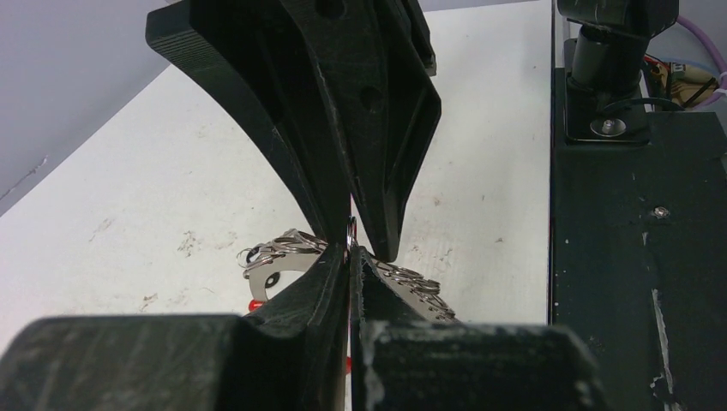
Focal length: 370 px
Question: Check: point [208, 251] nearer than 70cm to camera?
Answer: Yes.

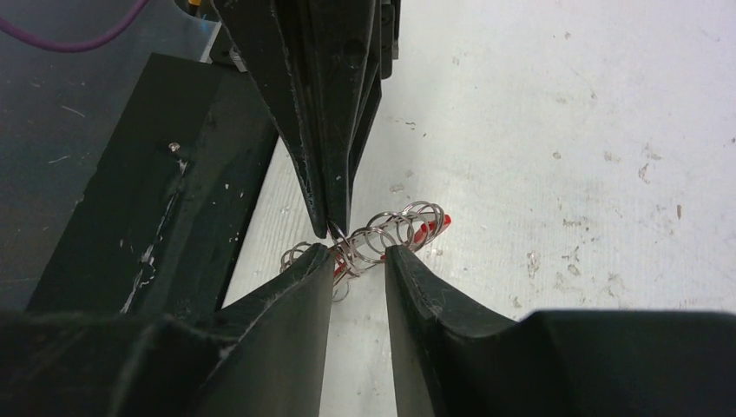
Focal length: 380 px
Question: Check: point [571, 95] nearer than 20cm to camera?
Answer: No.

